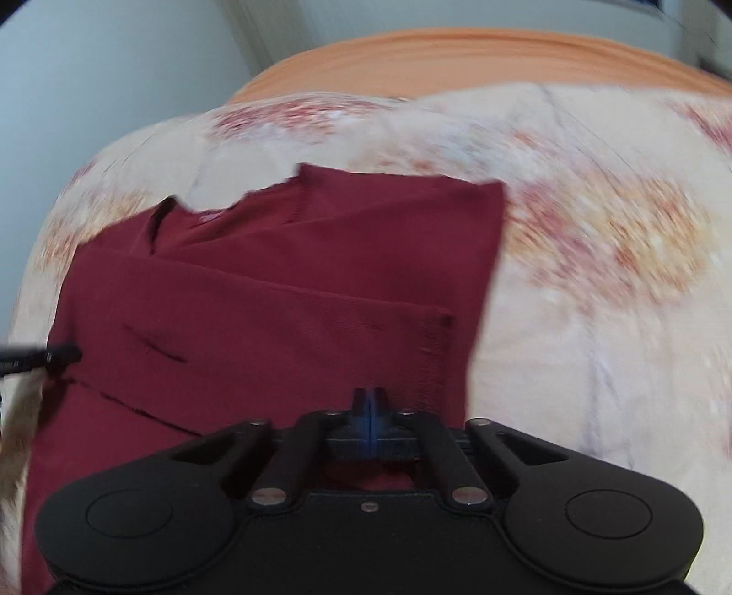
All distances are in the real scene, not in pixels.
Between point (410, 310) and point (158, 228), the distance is two hundred seventy-three millimetres.
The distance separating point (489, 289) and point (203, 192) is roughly two hundred seventy-eight millimetres.
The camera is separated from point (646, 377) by one hundred twenty-seven millimetres.
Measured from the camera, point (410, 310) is one hundred fifty-seven millimetres away.
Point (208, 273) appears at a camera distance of two hundred nineteen millimetres.
